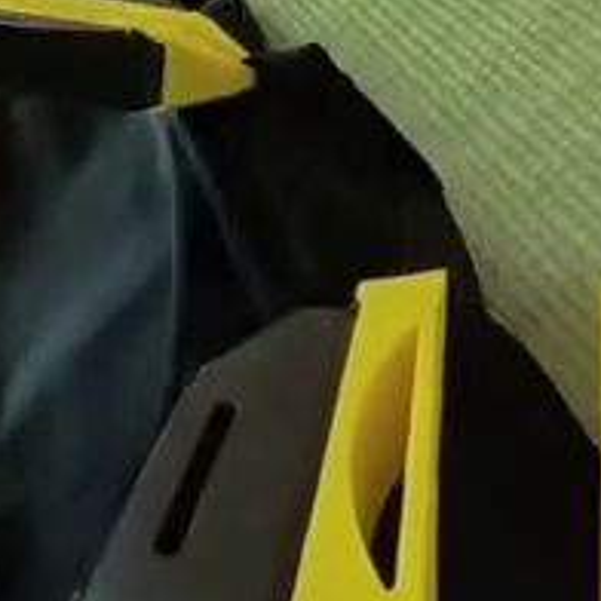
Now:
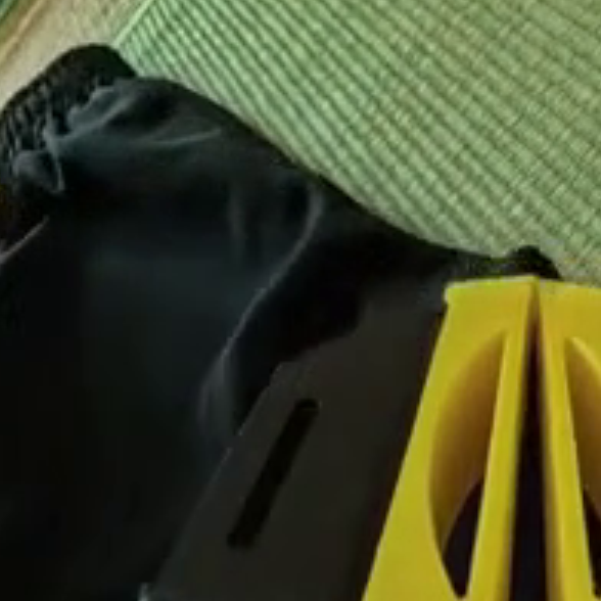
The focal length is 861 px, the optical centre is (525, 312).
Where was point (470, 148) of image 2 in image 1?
out of view
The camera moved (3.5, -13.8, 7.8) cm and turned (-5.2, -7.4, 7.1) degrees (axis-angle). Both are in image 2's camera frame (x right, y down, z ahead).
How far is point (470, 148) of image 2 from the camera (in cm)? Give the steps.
In image 1: out of view, so can't triangulate
Estimated depth ~ 33.9 cm
